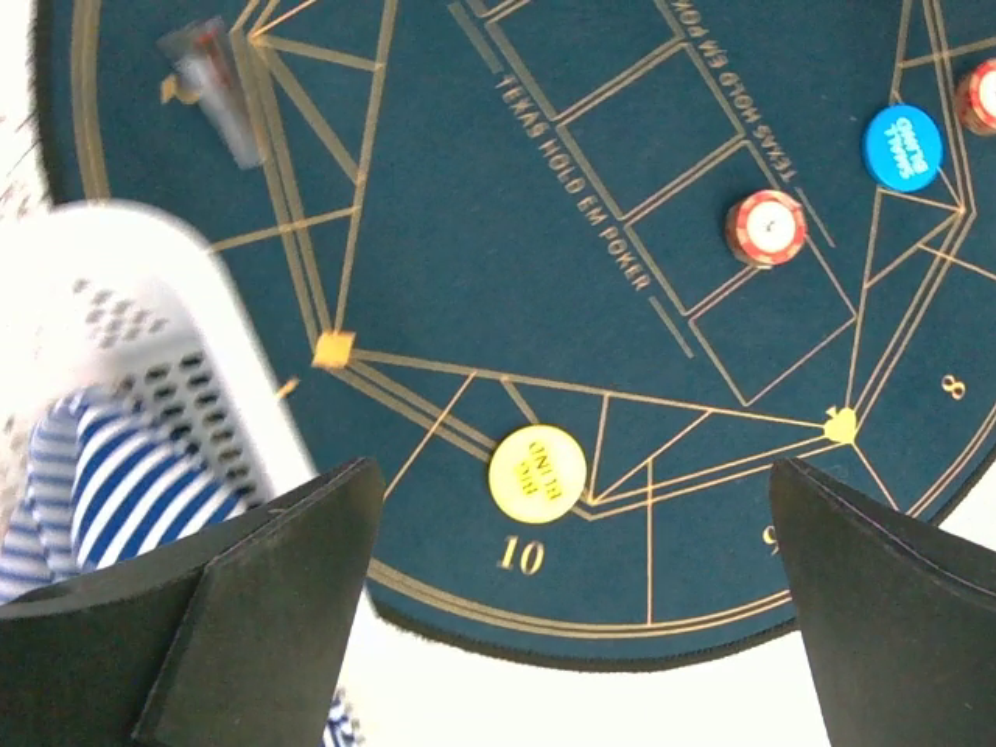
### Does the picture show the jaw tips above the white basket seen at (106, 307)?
no

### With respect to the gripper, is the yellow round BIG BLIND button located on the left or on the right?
left

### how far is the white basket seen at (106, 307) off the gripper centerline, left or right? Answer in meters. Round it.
0.19 m left

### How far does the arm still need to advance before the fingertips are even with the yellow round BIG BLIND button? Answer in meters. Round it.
0.11 m

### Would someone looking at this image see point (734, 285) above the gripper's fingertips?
yes

